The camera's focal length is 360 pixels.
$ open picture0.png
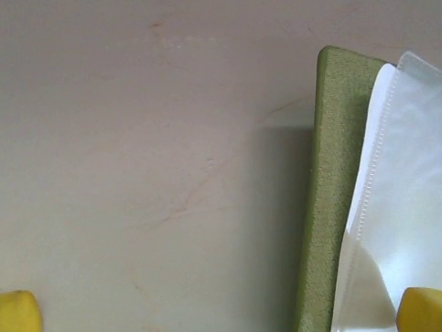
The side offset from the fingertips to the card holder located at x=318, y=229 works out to 1.1 in right.
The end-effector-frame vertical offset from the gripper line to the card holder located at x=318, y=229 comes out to 0.6 in up.
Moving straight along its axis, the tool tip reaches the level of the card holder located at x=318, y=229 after 0.6 in.
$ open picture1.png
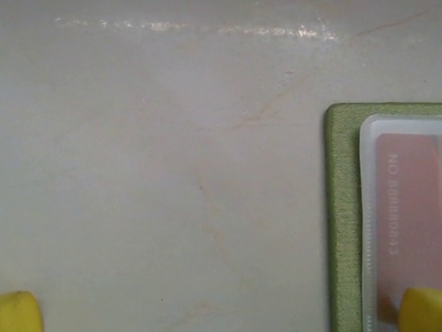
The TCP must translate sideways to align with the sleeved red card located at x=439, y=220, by 2.5 in right.
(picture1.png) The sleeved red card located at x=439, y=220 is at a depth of 3.9 in.
